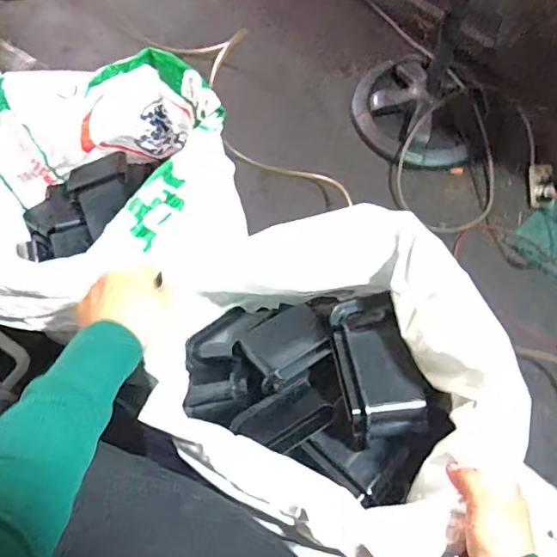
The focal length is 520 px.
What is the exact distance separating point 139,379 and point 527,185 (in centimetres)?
115.2

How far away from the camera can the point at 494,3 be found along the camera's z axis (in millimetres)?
1377

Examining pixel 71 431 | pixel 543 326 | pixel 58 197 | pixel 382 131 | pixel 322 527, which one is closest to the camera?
pixel 71 431

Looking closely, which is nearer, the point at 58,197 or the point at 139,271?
the point at 139,271

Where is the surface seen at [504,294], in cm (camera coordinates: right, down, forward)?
(54.5, 3.8, 124.8)

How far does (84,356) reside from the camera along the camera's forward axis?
1.329ft

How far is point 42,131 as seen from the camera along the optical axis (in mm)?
765

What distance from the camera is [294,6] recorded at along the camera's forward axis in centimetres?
167.4

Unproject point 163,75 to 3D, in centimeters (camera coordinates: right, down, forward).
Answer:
(-16.4, -29.0, 73.7)

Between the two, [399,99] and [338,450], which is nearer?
[338,450]

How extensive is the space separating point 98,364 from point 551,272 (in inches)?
44.66

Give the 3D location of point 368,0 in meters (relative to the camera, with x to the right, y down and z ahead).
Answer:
(0.276, -0.855, 1.589)

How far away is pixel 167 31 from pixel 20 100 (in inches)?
42.24

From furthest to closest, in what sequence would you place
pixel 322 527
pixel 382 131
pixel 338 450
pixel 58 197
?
pixel 382 131
pixel 58 197
pixel 338 450
pixel 322 527

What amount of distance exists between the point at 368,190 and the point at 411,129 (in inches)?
7.45

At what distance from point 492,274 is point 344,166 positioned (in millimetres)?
469

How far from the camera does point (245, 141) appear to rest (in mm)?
1533

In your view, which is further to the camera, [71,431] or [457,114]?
[457,114]

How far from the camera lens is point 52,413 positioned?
37.3cm

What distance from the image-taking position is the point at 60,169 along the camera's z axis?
861mm

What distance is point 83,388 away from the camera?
0.394 meters

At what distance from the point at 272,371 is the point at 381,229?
205mm

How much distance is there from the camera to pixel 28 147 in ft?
2.551
